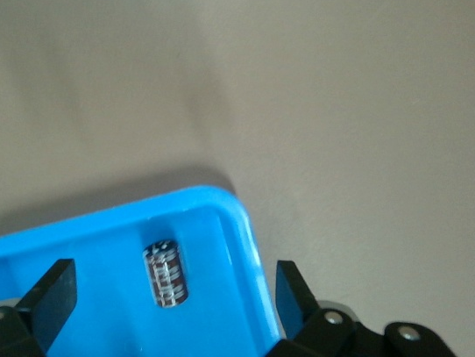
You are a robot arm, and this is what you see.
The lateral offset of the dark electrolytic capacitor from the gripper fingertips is 1.7 centimetres left.
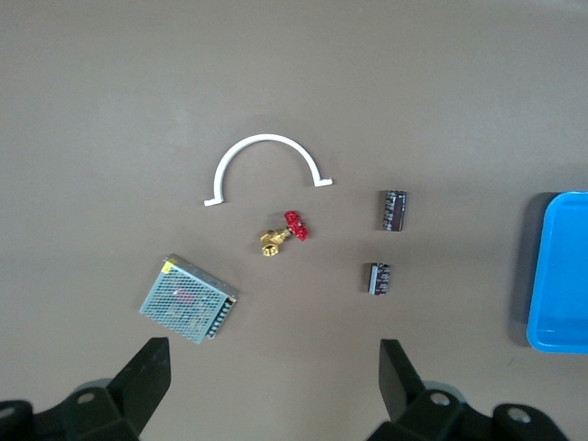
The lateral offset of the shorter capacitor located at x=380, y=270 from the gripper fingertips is 14.1 centimetres right.
